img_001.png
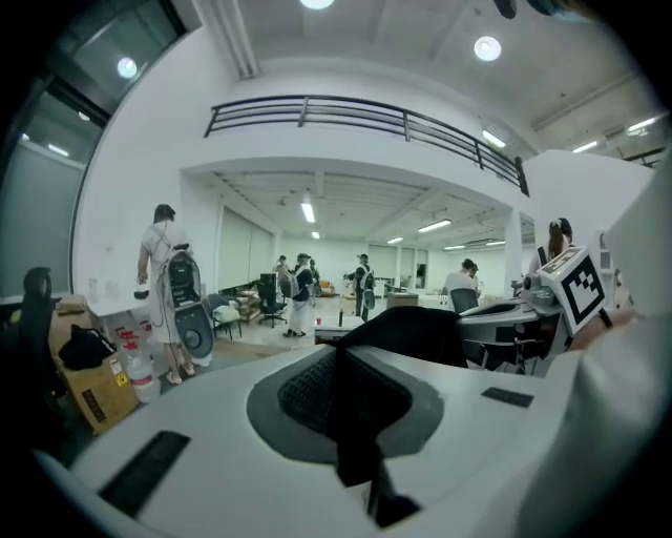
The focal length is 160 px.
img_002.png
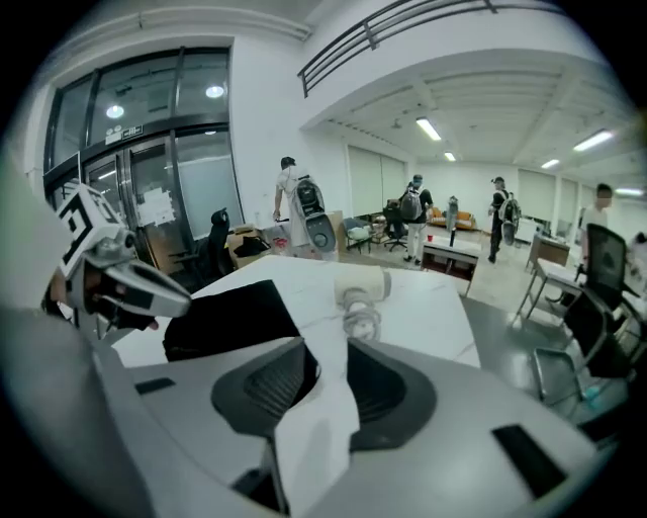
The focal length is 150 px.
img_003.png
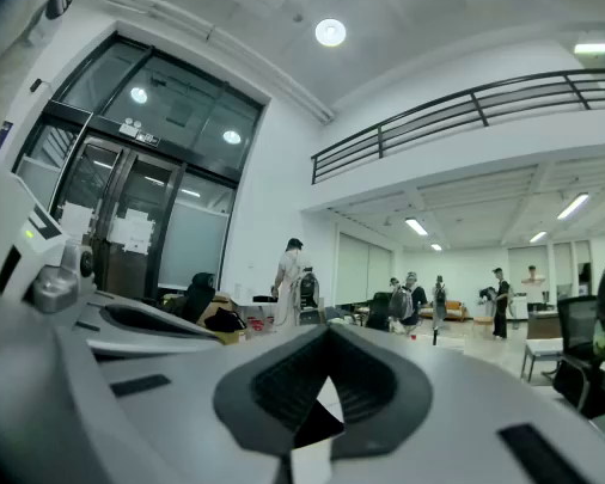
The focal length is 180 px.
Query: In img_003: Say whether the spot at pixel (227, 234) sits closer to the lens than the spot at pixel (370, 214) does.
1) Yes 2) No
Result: 1) Yes
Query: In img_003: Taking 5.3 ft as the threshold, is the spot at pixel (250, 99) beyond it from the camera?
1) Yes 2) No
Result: 1) Yes
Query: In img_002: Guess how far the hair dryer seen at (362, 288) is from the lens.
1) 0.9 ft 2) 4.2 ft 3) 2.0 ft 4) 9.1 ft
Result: 1) 0.9 ft
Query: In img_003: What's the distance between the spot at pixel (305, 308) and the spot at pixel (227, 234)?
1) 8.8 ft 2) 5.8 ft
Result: 2) 5.8 ft
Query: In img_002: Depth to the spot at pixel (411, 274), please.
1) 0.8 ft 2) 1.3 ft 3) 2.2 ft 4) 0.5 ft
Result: 2) 1.3 ft
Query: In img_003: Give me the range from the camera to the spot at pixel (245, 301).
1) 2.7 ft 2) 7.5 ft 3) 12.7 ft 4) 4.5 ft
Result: 2) 7.5 ft
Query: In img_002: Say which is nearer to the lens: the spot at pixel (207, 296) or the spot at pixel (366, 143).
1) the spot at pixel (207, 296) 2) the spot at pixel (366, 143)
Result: 1) the spot at pixel (207, 296)
